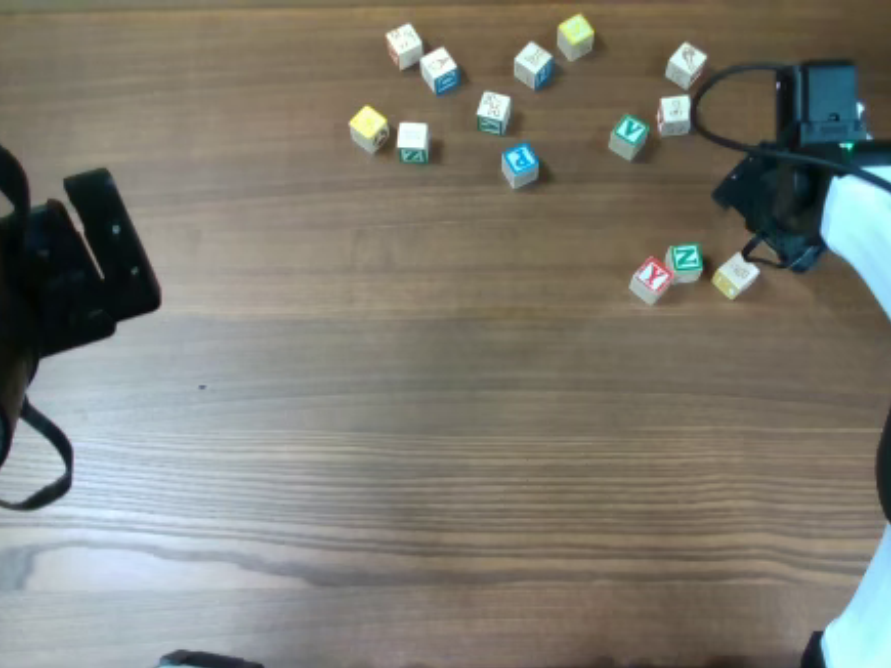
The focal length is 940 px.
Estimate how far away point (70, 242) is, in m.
0.406
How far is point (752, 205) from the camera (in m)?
0.837
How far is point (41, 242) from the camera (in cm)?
40.2
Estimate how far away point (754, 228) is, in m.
0.844
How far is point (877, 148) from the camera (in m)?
0.658
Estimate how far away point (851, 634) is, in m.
0.652
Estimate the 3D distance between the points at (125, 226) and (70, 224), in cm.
2.9
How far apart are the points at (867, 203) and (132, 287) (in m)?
0.450
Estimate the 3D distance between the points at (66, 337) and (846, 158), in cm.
51.1
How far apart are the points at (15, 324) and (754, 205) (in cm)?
65.0
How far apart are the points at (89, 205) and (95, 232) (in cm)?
1.2
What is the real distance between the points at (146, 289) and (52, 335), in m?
0.047
